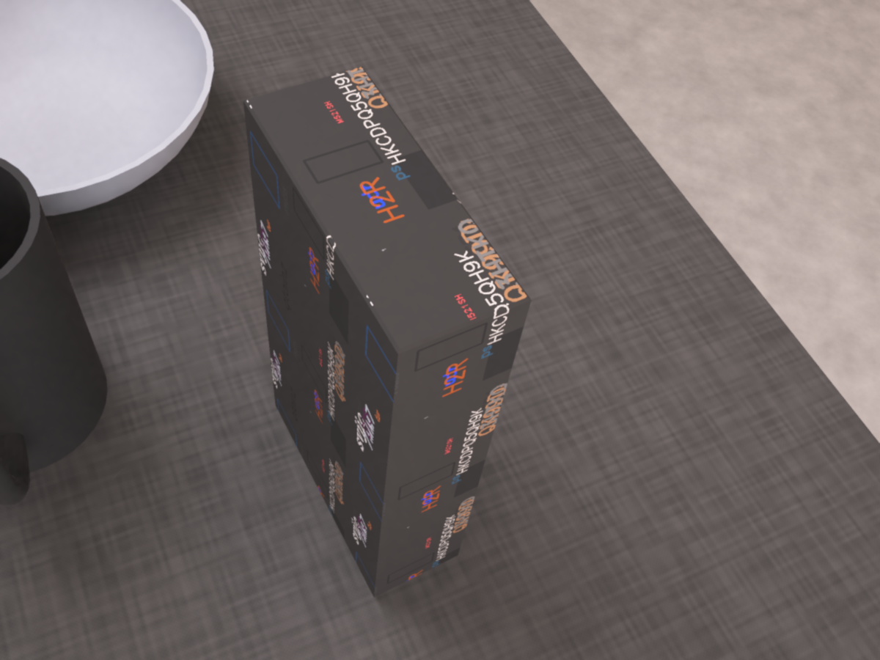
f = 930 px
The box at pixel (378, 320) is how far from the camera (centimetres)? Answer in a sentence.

The camera sees the box at pixel (378, 320) at a depth of 21.9 cm.

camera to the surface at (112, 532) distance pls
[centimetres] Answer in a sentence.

From the lens, the surface at (112, 532) is about 35.7 cm away.

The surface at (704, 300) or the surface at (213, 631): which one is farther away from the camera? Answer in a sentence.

Between the surface at (213, 631) and the surface at (704, 300), the one that lies farther from the camera is the surface at (704, 300).

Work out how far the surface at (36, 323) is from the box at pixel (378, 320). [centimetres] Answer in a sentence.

Taking depth into account, the surface at (36, 323) and the box at pixel (378, 320) are 15.4 cm apart.

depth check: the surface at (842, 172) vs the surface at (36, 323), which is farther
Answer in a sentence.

Comparing the surface at (36, 323) and the surface at (842, 172), the more distant object is the surface at (842, 172).

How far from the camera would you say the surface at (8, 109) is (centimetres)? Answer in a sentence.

As far as I can tell, the surface at (8, 109) is 47.3 cm from the camera.

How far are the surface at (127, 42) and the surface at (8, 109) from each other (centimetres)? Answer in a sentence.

The distance of the surface at (127, 42) from the surface at (8, 109) is about 7.0 cm.

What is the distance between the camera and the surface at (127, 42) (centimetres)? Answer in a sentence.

The picture puts the surface at (127, 42) at a depth of 49.0 cm.

